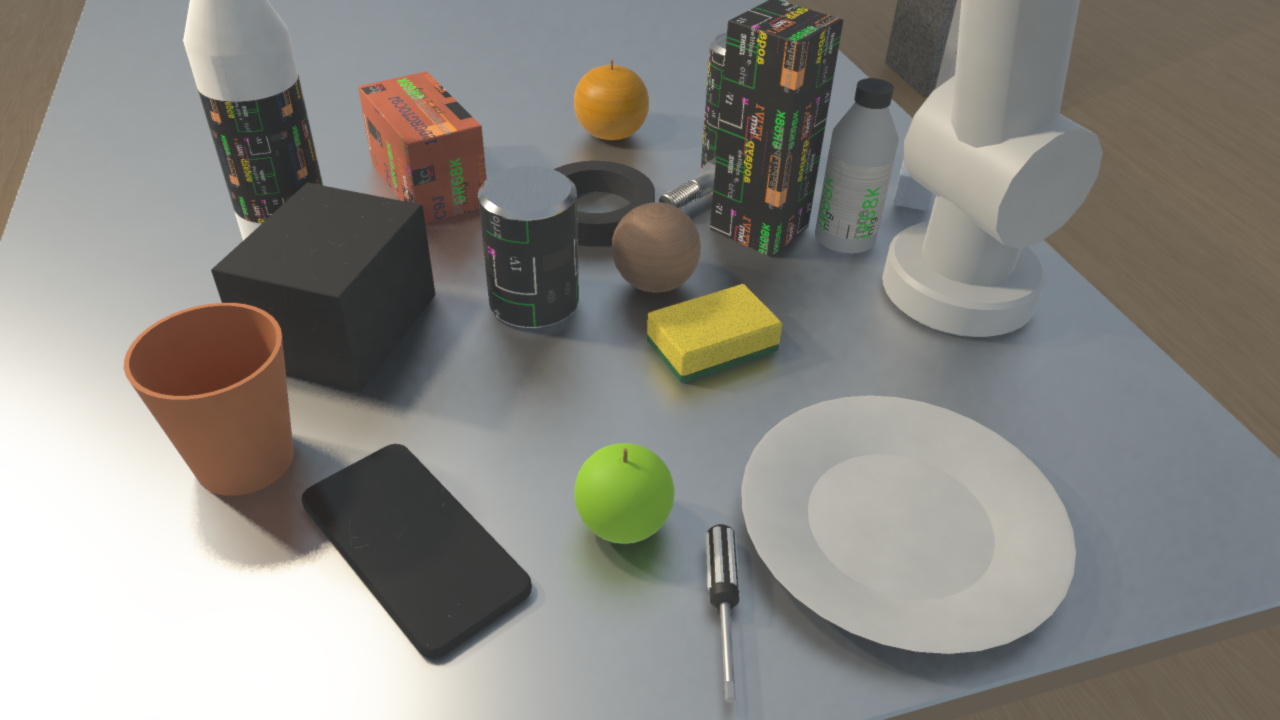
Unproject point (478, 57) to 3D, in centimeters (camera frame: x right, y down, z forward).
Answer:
(-19.5, -36.5, 114.4)

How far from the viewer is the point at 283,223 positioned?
0.71 meters

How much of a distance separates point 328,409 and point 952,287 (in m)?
0.49

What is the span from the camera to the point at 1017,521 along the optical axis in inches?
24.12

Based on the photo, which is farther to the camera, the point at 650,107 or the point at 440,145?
the point at 650,107

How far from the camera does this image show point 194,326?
0.61m

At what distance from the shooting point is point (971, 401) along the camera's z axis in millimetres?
711

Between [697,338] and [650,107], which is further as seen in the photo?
[650,107]

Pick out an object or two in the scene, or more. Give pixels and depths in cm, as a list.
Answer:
- ball (656, 247): 75.0 cm
- phone (416, 549): 58.6 cm

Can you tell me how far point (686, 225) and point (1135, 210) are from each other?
184.4 centimetres

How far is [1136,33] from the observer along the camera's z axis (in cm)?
300.6

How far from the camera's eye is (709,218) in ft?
2.92

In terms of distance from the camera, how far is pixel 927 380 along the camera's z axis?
0.73m

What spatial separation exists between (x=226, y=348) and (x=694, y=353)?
12.74 inches

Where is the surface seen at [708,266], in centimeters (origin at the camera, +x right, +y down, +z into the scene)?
(6.0, -8.2, 83.2)

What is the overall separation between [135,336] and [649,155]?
1.658 ft

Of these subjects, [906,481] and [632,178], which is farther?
[632,178]

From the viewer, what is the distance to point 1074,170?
692 millimetres
